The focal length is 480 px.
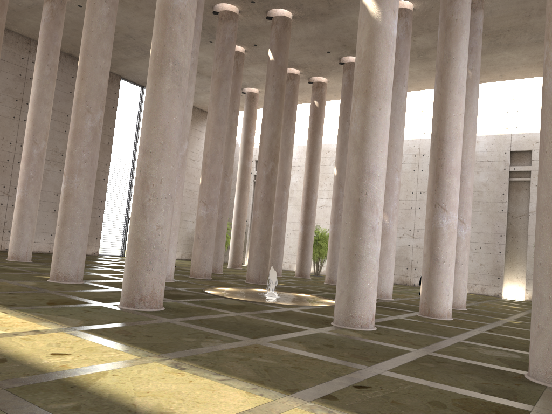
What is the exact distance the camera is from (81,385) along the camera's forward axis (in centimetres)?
427

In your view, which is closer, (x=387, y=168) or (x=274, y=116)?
(x=387, y=168)

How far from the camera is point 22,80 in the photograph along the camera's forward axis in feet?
76.6

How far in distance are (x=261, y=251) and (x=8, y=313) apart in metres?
10.9

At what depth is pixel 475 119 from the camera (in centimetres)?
1565

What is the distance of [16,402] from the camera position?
3.73 meters

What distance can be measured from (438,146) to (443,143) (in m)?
0.16

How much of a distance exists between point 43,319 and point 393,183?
12.3 m

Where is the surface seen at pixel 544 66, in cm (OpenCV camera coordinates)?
(374, -197, 667)

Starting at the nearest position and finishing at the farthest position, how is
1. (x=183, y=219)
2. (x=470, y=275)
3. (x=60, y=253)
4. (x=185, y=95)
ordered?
(x=185, y=95)
(x=60, y=253)
(x=470, y=275)
(x=183, y=219)

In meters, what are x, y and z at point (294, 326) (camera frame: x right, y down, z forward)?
(0.33, 2.17, 8.65)

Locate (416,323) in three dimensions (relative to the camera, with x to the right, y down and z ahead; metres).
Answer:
(3.19, 2.63, 10.82)

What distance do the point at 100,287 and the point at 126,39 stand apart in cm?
1490

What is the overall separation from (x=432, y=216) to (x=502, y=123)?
49.5 feet

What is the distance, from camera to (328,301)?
1374cm

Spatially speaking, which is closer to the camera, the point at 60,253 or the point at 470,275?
the point at 60,253

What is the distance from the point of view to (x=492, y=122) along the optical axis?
24.8 metres

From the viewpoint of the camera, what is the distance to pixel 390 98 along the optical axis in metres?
9.61

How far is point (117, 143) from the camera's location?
28.2m

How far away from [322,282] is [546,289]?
16108 mm

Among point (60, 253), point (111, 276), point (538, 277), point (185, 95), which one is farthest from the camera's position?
point (111, 276)

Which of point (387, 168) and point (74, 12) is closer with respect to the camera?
point (387, 168)

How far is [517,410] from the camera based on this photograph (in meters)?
4.79
